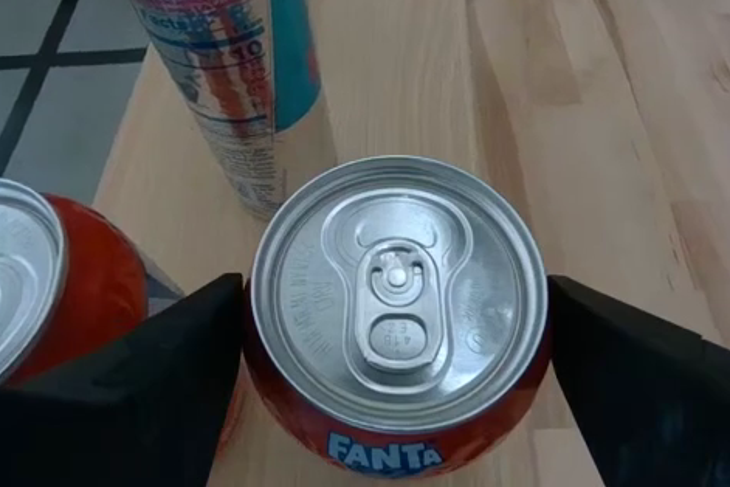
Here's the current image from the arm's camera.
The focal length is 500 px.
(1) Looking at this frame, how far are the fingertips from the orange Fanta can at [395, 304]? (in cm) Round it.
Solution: Around 2 cm to the orange Fanta can at [395, 304].
